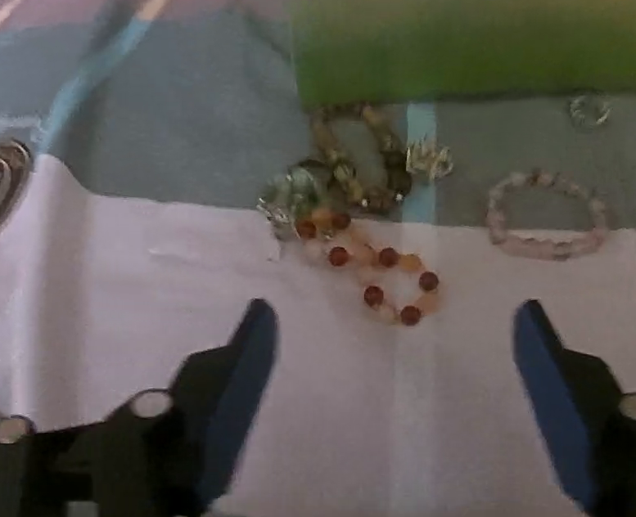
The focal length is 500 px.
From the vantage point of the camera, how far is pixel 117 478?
0.240ft

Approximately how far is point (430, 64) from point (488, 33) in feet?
0.108

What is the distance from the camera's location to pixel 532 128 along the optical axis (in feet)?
0.773

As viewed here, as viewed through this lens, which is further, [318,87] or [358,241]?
[318,87]

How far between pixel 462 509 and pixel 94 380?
14.8cm

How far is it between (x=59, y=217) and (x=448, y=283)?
0.182 metres

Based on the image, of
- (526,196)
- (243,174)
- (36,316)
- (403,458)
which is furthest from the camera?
(243,174)

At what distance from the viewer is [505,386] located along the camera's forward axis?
17.4 centimetres

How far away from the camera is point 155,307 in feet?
0.677

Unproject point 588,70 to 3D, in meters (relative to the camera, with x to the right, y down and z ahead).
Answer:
(0.145, -0.099, 0.229)

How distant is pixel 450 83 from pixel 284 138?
0.090 meters

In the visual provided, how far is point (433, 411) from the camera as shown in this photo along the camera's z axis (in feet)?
0.568

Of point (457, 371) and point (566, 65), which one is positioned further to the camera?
point (566, 65)

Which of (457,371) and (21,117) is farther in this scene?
(21,117)

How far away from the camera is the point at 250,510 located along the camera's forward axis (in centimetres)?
16.1

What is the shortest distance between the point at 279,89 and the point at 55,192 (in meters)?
0.134

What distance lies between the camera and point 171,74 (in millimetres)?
286

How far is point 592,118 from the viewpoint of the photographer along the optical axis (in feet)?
0.771

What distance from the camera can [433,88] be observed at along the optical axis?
243mm

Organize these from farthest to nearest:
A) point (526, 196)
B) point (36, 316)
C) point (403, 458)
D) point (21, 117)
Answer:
1. point (21, 117)
2. point (526, 196)
3. point (36, 316)
4. point (403, 458)

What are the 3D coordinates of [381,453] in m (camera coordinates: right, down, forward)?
(0.020, 0.069, 0.168)

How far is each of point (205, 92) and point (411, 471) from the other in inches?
8.77

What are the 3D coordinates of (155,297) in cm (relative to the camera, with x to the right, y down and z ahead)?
(-7.0, 1.8, 20.9)
